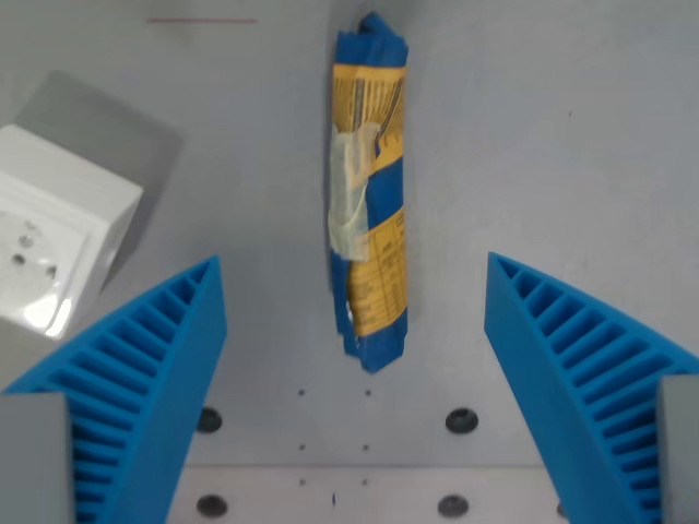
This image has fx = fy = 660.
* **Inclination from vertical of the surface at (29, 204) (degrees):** 73
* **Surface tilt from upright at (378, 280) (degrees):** 51
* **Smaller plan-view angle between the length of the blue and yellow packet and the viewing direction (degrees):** 2
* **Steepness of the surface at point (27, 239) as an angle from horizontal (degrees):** 15
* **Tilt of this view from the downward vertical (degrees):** 23
